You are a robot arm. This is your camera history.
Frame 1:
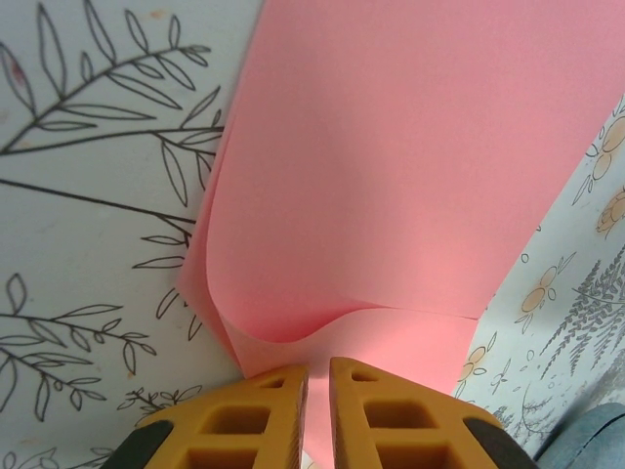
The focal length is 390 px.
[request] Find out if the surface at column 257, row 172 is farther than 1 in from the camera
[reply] Yes.
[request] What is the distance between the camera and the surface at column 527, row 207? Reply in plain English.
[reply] Its depth is about 4.3 in.
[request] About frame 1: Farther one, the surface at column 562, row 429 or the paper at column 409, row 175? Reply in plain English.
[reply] The more distant is the surface at column 562, row 429.
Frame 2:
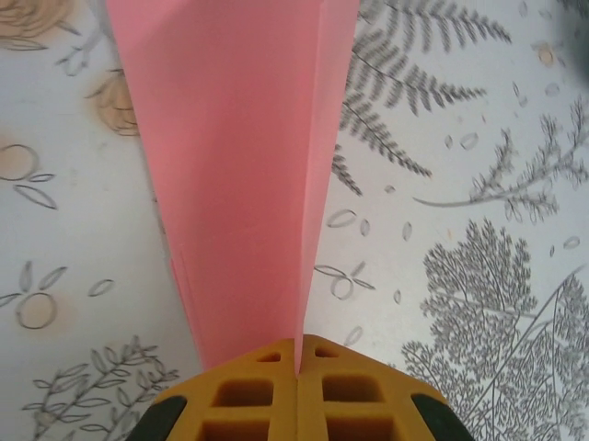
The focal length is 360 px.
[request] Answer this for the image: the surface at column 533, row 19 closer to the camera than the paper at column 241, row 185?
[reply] No.
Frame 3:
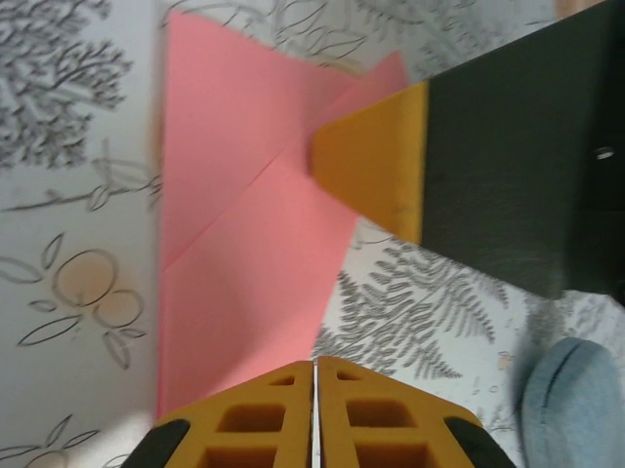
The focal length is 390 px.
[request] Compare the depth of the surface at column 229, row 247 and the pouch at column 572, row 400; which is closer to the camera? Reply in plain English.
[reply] Looks like the surface at column 229, row 247.
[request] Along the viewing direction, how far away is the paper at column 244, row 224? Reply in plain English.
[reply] I'd estimate 4.1 in.
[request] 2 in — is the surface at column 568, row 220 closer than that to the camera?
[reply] No.
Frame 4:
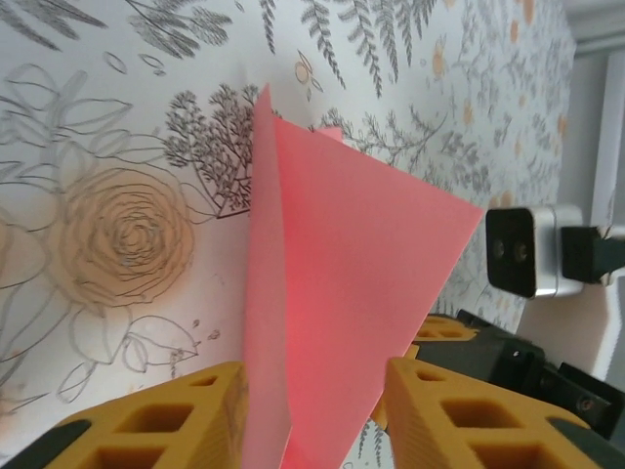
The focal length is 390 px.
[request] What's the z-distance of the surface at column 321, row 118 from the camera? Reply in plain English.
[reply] It's about 6.4 in away.
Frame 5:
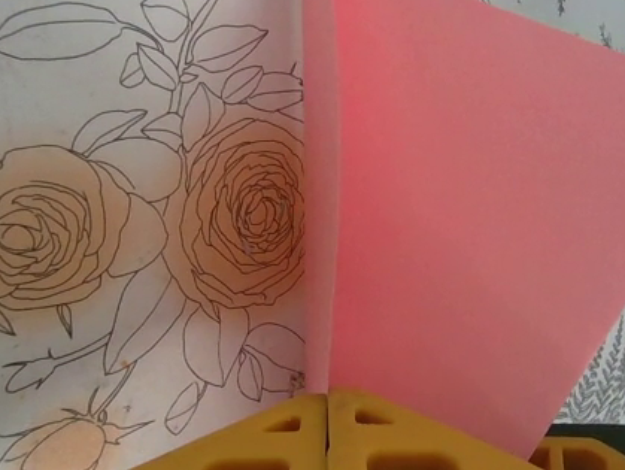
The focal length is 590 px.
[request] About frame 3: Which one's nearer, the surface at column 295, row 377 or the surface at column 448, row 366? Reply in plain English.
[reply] The surface at column 295, row 377, I think.
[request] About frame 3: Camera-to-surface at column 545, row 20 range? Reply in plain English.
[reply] Maybe 7.5 in.
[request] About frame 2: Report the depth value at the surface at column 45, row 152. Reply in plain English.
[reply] The depth is 3.6 in.
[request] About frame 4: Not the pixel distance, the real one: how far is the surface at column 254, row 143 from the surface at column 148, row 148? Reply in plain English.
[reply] Best guess: 1.5 in.
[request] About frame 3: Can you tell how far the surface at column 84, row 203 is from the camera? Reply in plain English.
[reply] About 3.2 in from the camera.
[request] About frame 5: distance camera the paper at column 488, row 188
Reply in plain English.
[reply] Around 4.3 in.
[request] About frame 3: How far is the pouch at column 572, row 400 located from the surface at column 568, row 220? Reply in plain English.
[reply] Straight line: 6.4 in.
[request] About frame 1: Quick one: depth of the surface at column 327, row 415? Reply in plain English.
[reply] Close to 4.2 in.
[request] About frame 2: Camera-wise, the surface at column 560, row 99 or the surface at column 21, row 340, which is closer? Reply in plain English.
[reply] Going with the surface at column 21, row 340.
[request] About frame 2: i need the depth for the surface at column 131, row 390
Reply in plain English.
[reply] Its depth is about 3.5 in.
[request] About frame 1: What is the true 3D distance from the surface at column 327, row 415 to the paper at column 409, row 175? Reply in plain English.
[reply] 2.7 in or so.
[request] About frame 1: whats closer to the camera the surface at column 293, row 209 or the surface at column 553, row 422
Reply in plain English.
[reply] Closer: the surface at column 293, row 209
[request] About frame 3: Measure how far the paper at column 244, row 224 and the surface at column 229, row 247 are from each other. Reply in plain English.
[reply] Just about 0.3 in.
